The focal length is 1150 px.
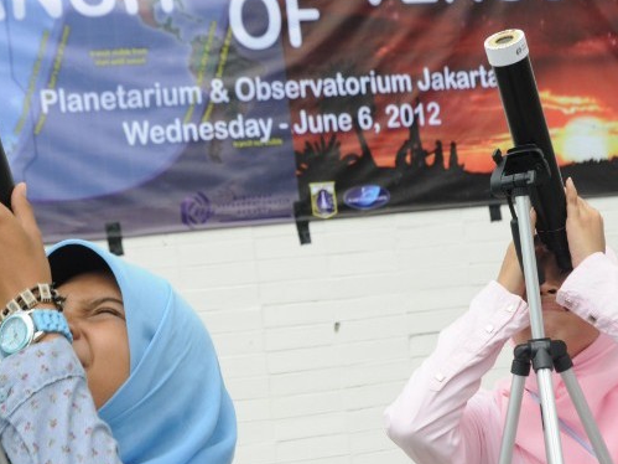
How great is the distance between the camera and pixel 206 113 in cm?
360

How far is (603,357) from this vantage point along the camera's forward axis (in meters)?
2.48

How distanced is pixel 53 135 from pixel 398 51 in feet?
3.83

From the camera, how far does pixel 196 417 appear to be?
1.51 meters

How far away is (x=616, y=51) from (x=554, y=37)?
0.24 meters

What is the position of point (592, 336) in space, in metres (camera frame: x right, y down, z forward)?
(0.60, 0.22, 2.51)

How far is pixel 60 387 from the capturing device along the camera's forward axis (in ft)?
3.97

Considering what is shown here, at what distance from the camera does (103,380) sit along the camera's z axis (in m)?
1.42

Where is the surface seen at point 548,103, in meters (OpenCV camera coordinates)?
(0.81, -0.44, 3.99)

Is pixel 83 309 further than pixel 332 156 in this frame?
No

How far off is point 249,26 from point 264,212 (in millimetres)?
591

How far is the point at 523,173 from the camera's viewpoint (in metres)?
2.23

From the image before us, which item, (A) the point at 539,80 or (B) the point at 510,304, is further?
(A) the point at 539,80

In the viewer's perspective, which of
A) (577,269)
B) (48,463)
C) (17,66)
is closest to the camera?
(48,463)

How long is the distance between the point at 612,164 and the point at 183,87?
153 centimetres

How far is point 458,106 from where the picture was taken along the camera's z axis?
3.87m

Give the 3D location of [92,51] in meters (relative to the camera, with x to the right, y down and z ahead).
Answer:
(-0.66, -0.55, 3.49)

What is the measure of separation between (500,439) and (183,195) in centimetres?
143

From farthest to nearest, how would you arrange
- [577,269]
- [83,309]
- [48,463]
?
1. [577,269]
2. [83,309]
3. [48,463]

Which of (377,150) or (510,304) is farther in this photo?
(377,150)

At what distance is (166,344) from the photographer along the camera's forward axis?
146cm

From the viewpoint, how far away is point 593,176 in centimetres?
404

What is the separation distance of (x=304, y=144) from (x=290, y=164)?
0.26 ft
